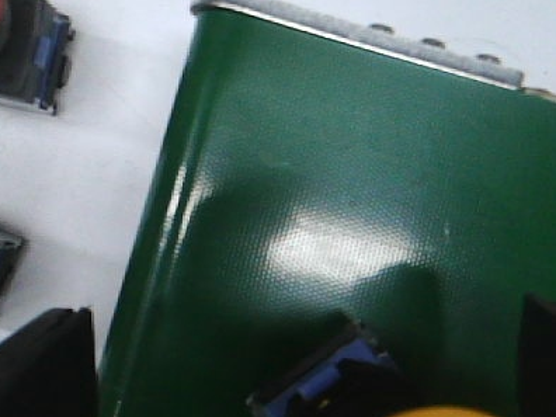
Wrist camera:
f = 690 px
- If you stretched a string from pixel (507, 365) straight to pixel (247, 104), how long would it be?
- Around 0.087 m.
- Distance, pixel (535, 106) to pixel (454, 368)?
- My estimate is 0.066 m.
- what is distance of pixel (535, 106) to the camera
- Its depth is about 0.164 m.
- Could you work out the distance between pixel (535, 278) and pixel (259, 173)?
- 0.071 m
- In this picture, how far from the camera is pixel (454, 368)?
- I'd say 0.162 m.
- Give me the depth of pixel (257, 249).
- Close to 0.159 m.
